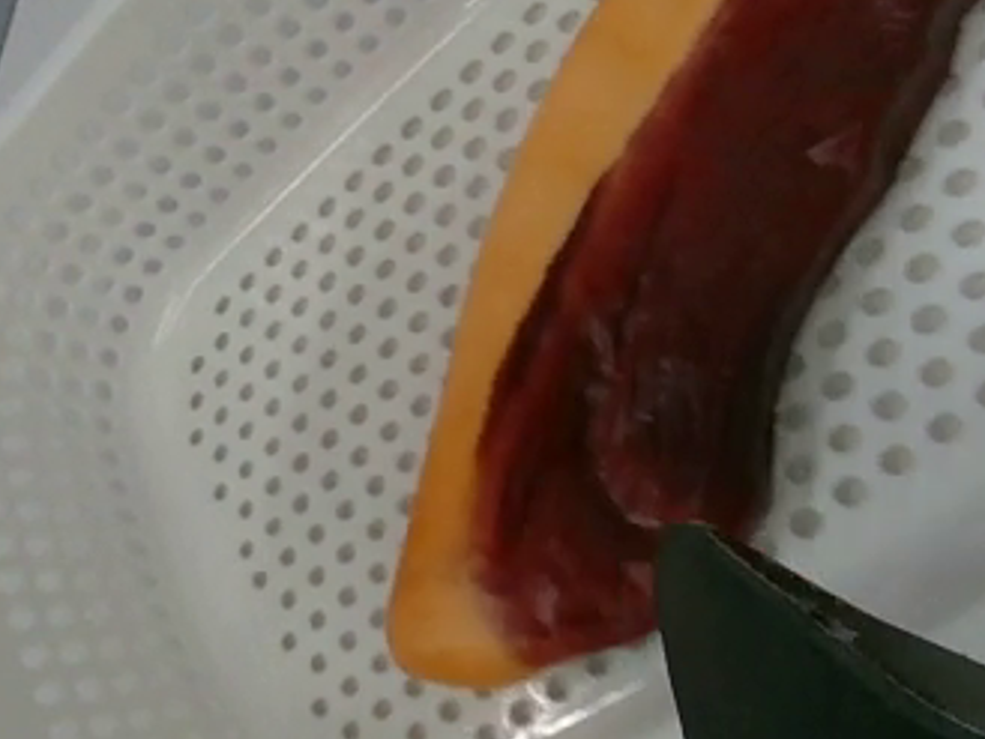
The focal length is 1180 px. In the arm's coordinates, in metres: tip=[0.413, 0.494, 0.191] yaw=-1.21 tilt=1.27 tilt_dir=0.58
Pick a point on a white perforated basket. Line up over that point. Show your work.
White perforated basket: pixel (193, 267)
Where the gripper would land: (697, 658)
Error right in the image ≈ -0.148 m
Error up in the image ≈ 0.133 m
Image right, in the arm's axes = (cos(yaw), sin(yaw)) = (cos(-1.21), sin(-1.21)) = (0.353, -0.936)
Image up, in the arm's axes = (-sin(yaw), cos(yaw)) = (0.936, 0.353)
Move = error right * image right + error up * image up = -0.148 * (0.353, -0.936) + 0.133 * (0.936, 0.353) = (0.072, 0.185) m
Goal = tip + move = (0.413, 0.494) + (0.072, 0.185) = (0.485, 0.679) m
Distance to move = sqrt(0.072^2 + 0.185^2) = 0.199 m
Lined up to begin with (within 0.02 m)? 0.199 >= 0.02, so no
